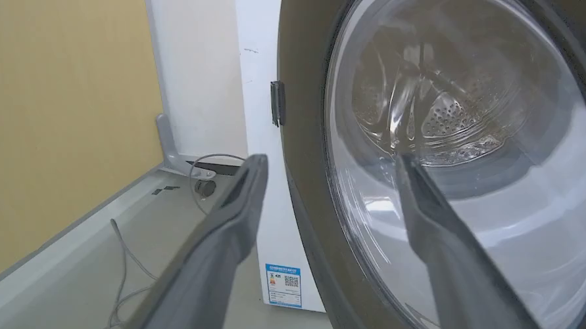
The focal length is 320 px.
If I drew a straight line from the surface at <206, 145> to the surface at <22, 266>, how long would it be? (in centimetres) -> About 58.4 centimetres.
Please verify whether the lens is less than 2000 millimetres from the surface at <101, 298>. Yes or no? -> Yes.
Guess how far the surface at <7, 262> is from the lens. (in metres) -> About 0.768 metres.
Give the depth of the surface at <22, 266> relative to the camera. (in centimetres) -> About 80.5 centimetres.
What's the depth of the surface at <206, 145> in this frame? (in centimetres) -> About 120.1 centimetres.
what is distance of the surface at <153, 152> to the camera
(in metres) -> About 1.130 metres.
